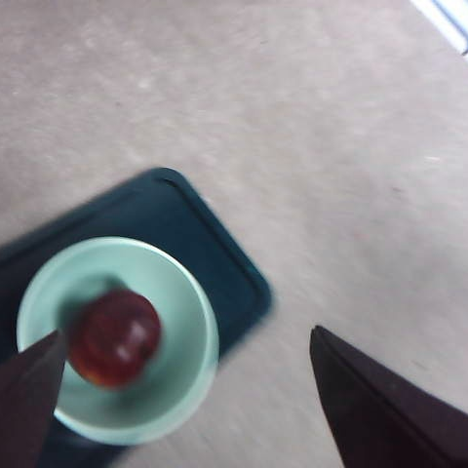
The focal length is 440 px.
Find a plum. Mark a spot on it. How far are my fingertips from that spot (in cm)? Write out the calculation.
Where the fingertips would meet: at (193, 341), depth ~ 12.3 cm
Plum: at (115, 336), depth ~ 28.6 cm
Ahead = object depth - fingertip depth = 28.6 - 12.3 = 16.3 cm
Right of the fingertips ~ -4.9 cm
Down from the fingertips ~ 3.7 cm
Distance = sqrt(ahead**2 + right**2 + down**2) = sqrt(16.3**2 + (-4.9)**2 + 3.7**2) = 17.4 cm
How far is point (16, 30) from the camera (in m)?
0.409
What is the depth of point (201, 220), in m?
0.396
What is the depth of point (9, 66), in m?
0.391
